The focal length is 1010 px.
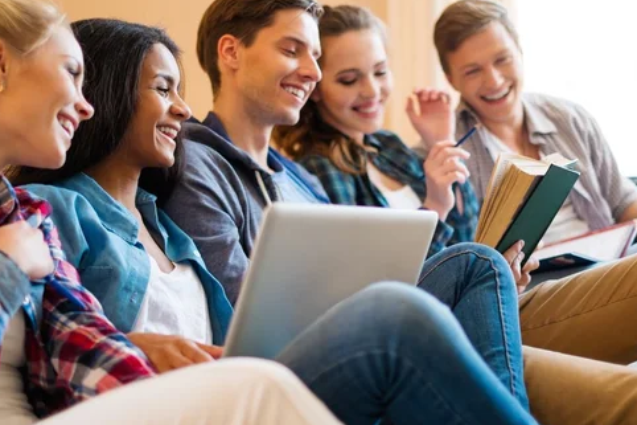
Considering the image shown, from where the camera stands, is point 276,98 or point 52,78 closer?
point 52,78

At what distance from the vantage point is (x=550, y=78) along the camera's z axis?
331cm

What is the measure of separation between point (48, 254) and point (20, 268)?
0.27ft

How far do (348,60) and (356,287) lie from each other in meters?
1.17

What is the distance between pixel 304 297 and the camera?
3.90 ft

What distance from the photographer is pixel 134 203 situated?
1.62 meters

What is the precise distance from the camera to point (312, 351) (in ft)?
3.60

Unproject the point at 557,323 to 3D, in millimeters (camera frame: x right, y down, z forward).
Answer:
(443, 206, 1877)

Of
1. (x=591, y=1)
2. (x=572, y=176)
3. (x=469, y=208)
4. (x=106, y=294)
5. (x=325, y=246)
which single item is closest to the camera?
(x=325, y=246)

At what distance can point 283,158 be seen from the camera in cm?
215

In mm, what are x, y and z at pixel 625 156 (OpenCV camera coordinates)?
(998, -180, 3286)

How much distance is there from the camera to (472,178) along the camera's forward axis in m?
2.51

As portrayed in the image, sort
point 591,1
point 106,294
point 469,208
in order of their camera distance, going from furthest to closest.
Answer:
1. point 591,1
2. point 469,208
3. point 106,294

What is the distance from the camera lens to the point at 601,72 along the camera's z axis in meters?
3.29

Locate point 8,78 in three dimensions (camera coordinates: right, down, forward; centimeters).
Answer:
(-38, -16, 122)

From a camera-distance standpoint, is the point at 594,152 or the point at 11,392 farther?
the point at 594,152

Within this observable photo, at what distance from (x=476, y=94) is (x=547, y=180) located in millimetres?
872

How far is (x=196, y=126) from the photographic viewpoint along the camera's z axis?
1.93 m

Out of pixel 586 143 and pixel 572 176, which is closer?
pixel 572 176

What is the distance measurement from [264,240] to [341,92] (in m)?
1.29

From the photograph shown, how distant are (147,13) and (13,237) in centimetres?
227

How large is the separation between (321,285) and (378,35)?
131 cm

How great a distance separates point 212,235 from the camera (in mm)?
1715
